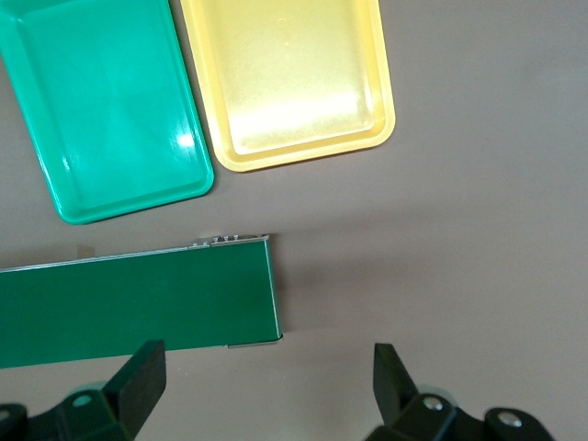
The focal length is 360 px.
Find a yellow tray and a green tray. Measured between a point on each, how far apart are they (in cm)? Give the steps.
Yellow tray: at (294, 82), depth ≈ 52.5 cm
Green tray: at (101, 101), depth ≈ 53.7 cm
Difference in the image plane ≈ 29.5 cm
Depth difference = 53.7 − 52.5 = 1.2 cm
Straight-line distance = √(difference in the image plane² + depth difference²) = √(29.5² + 1.2²) = 29.5 cm
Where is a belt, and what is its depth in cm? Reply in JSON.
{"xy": [129, 307], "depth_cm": 51.5}
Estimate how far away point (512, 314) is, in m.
0.57
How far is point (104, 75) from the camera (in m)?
0.53
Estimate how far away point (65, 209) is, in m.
0.55
